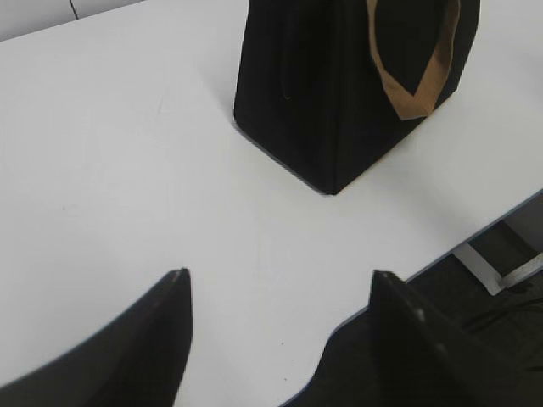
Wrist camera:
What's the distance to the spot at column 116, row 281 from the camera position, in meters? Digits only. 0.361
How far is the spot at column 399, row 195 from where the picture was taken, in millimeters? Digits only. 433
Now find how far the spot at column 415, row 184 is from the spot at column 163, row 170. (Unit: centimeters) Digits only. 26.8
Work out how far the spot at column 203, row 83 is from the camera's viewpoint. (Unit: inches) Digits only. 20.9
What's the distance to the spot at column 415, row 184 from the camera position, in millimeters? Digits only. 444
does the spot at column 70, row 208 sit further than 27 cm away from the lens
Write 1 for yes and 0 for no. 1
